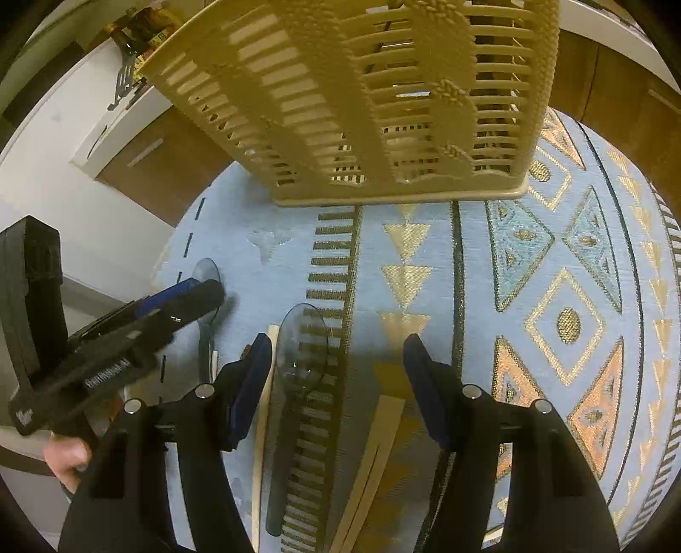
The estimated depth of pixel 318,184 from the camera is 16 centimetres.
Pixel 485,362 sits 11 centimetres from the camera.
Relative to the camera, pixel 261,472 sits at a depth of 13 centimetres.
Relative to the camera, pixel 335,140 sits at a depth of 12 centimetres.
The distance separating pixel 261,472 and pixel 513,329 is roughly 17 centimetres.
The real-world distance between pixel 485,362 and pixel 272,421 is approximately 13 centimetres.
